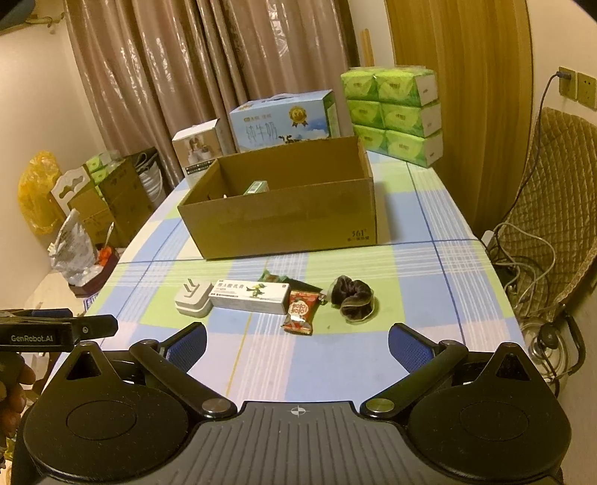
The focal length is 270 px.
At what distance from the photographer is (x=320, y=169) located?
1.963ft

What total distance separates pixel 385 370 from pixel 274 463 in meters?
0.295

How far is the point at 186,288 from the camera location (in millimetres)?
426

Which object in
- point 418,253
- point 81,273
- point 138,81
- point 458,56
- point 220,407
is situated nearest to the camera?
point 220,407

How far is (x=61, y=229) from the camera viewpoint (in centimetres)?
93.6

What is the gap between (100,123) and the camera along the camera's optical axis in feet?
4.861

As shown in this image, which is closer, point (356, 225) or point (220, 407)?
point (220, 407)

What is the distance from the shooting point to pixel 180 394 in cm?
6.0

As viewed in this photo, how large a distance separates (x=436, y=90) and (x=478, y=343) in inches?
22.91

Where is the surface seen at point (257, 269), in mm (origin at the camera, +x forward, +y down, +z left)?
(490, 18, 70)

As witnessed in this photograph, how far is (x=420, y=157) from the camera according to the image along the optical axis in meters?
0.627

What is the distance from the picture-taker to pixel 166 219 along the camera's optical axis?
714 millimetres

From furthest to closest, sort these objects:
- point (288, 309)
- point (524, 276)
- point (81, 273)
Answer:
point (81, 273), point (524, 276), point (288, 309)

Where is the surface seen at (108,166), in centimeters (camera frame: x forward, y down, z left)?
(126.1, -52.5, 107.5)

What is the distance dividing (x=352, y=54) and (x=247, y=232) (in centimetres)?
136.1

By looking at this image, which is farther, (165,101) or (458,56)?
(165,101)

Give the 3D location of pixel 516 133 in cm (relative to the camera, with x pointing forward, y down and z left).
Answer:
(65.5, -42.5, -74.1)

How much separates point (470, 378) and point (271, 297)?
0.332 m

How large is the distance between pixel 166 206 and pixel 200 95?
104.0 centimetres

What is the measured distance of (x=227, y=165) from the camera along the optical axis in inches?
24.08

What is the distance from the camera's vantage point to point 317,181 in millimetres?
620

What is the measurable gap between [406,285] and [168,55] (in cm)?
177.0

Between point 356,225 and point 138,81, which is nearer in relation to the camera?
point 356,225
